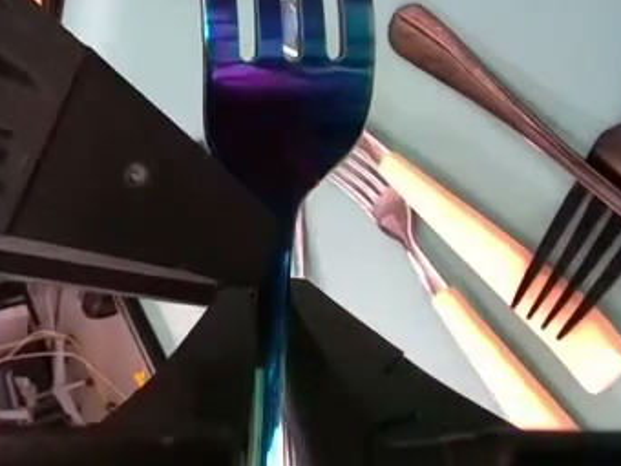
point-to-point distance the surface at column 48, row 337–the iridescent fork at pixel column 271, row 84 (cm) = 447.7
depth reading for the iridescent fork at pixel column 271, row 84 (cm) = 9.5
distance from the surface at column 554, row 15 to the surface at column 607, row 170 (cm) = 5.1
